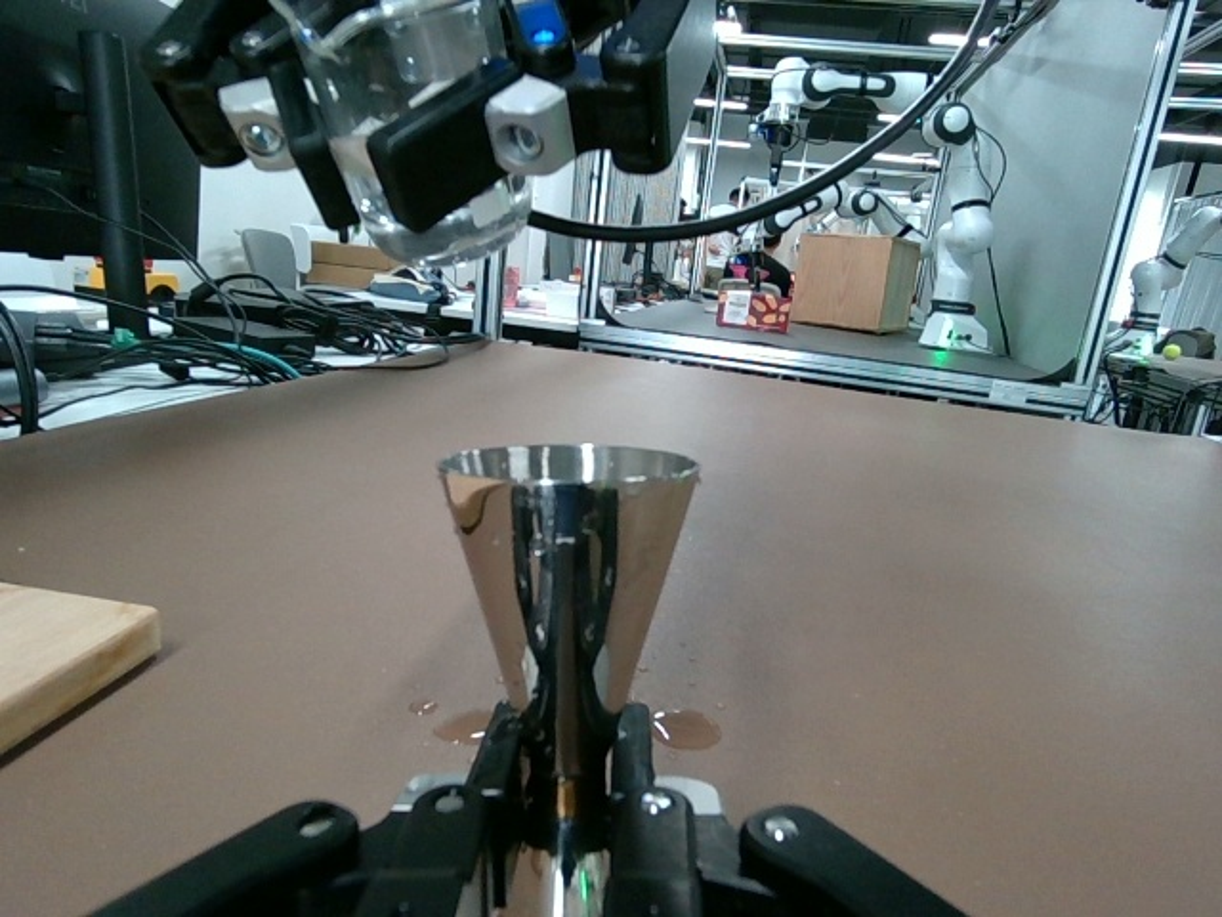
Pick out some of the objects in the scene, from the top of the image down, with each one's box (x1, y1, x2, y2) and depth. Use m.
- black computer monitor: [0, 0, 200, 308], 0.792 m
- brown cardboard box: [790, 235, 920, 332], 2.735 m
- light wooden board: [0, 583, 160, 753], 0.245 m

